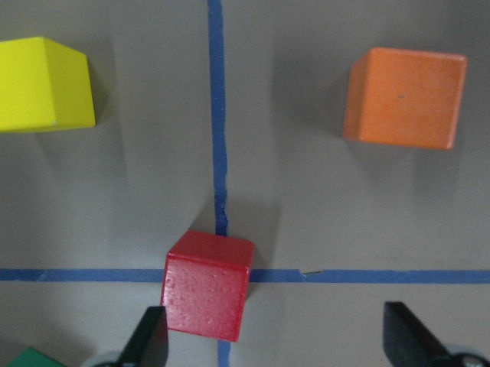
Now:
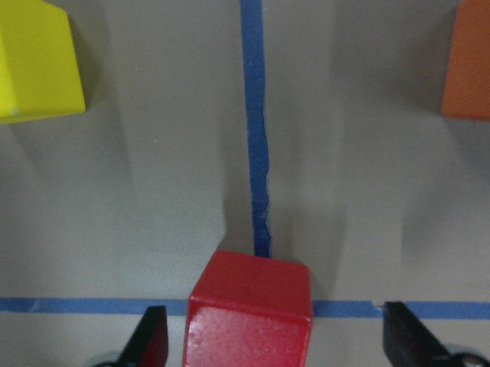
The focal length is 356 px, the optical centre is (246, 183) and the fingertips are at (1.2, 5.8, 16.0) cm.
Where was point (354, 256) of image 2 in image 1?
[286, 236]
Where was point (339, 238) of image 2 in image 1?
[276, 223]
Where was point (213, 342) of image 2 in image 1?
[182, 285]
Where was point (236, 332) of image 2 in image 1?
[199, 278]
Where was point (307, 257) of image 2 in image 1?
[253, 236]
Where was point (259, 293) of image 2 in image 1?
[216, 254]
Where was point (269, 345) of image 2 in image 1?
[221, 287]
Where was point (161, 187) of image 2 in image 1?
[148, 183]
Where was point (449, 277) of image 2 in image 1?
[352, 251]
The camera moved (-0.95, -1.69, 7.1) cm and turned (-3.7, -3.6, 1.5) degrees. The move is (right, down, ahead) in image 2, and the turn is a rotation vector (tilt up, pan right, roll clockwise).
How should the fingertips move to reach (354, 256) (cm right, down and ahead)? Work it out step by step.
Match in image 1: (286, 236)
Lens distortion: small
With the camera's turn undone = (286, 236) rotated by (3.7, 3.6, -1.5) degrees = (310, 212)
Disparity in x = 310 - 354 = -44 px
Pixels from centre = 310 - 246 = 64 px
Depth = (focal length × move right - pixels from centre × move ahead) / disparity = (356 × (-0.95) - 64 × 7.1) / (-44) = (-338.2 - 454.4) / (-44) = -792.6 / (-44) = 18.0 cm
Right of the camera = (x - centre x) × depth / focal length = (354 - 246) × 18.0 / 356 = 5.5 cm
Down from the camera = (y - centre y) × depth / focal length = (256 - 183) × 18.0 / 356 = 3.7 cm
From the fingertips = (right, down, depth) - fingertips = (5.5, 3.7, 18.0) - (1.2, 5.8, 16.0) = (4.3, -2.1, 2.0) cm
Between the fingers? no
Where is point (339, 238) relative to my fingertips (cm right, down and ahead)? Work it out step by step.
Match in image 1: (276, 223)
Lens distortion: small
With the camera's turn undone = (276, 223) rotated by (3.7, 3.6, -1.5) degrees = (299, 199)
Disparity in x = 299 - 339 = -40 px
Pixels from centre = 299 - 246 = 53 px
Depth = (focal length × move right - pixels from centre × move ahead) / disparity = (356 × (-0.95) - 53 × 7.1) / (-40) = (-338.2 - 376.3) / (-40) = -714.5 / (-40) = 17.9 cm
Right of the camera = (x - centre x) × depth / focal length = (339 - 246) × 17.9 / 356 = 4.7 cm
Down from the camera = (y - centre y) × depth / focal length = (238 - 183) × 17.9 / 356 = 2.8 cm
From the fingertips = (right, down, depth) - fingertips = (4.7, 2.8, 17.9) - (1.2, 5.8, 16.0) = (3.5, -3.0, 1.9) cm
Between the fingers? no
